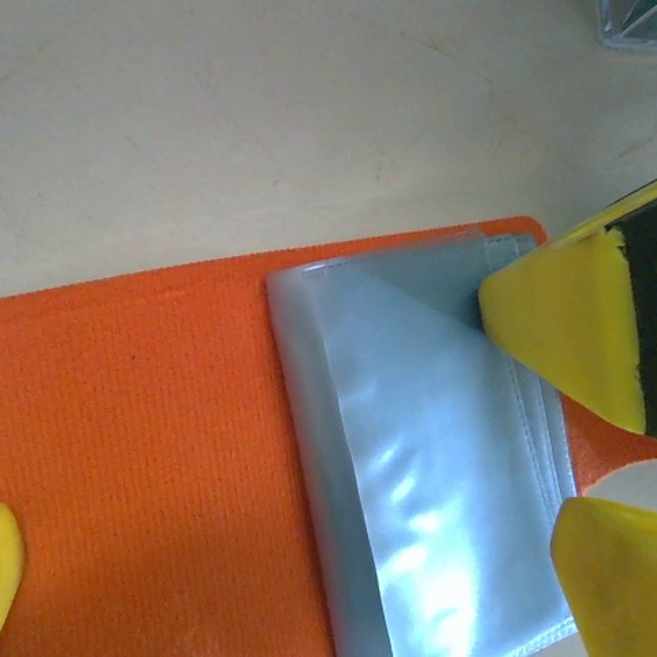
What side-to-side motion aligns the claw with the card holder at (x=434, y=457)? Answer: right 33 millimeters
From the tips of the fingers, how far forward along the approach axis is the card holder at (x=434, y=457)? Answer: 22 millimeters
